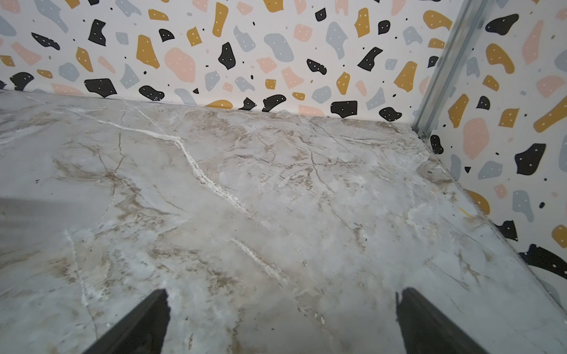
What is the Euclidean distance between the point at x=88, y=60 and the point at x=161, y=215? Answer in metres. Looks like 0.39 metres.
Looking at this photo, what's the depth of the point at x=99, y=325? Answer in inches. The point at x=99, y=325 sits about 7 inches away.
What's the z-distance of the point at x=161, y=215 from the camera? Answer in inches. I'd estimate 10 inches.
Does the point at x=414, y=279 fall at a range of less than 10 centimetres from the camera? No.
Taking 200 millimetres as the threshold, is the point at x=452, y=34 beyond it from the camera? Yes.
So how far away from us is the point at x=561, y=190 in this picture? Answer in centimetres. I'd say 27 centimetres.
